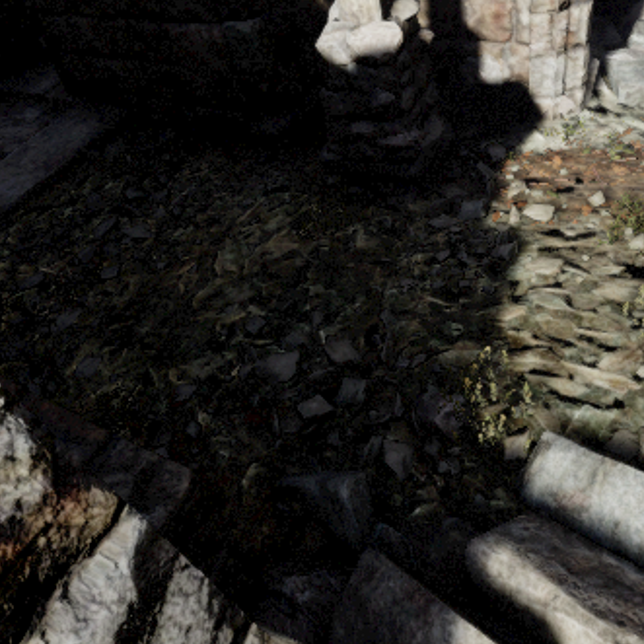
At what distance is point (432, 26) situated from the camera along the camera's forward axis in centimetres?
506

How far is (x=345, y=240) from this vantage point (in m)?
4.13

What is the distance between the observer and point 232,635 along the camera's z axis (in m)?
1.46

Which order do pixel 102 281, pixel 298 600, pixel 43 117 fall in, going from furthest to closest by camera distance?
pixel 43 117 → pixel 102 281 → pixel 298 600

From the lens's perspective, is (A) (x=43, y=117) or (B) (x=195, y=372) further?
(A) (x=43, y=117)

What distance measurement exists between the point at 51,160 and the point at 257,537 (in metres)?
4.77

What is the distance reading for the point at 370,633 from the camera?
2.17 meters

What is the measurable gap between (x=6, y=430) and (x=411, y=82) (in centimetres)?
371

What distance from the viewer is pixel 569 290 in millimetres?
3423

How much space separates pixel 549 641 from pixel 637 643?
0.27 m

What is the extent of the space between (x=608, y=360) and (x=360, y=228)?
5.83 feet

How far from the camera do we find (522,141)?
498cm

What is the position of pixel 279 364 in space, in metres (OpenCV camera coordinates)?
(-0.24, 0.22, 3.40)

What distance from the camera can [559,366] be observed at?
10.0 ft

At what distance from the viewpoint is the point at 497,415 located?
115 inches

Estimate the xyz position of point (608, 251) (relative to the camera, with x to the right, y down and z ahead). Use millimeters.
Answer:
(1600, -413, 3660)

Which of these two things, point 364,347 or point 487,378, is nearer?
point 487,378

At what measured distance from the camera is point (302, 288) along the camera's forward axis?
3.85m

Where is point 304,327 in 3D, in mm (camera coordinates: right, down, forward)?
(-112, 21, 3604)

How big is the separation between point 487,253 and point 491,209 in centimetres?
54

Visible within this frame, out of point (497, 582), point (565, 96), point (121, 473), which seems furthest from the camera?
point (565, 96)

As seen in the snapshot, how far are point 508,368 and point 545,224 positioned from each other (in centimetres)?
132

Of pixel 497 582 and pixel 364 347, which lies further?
pixel 364 347
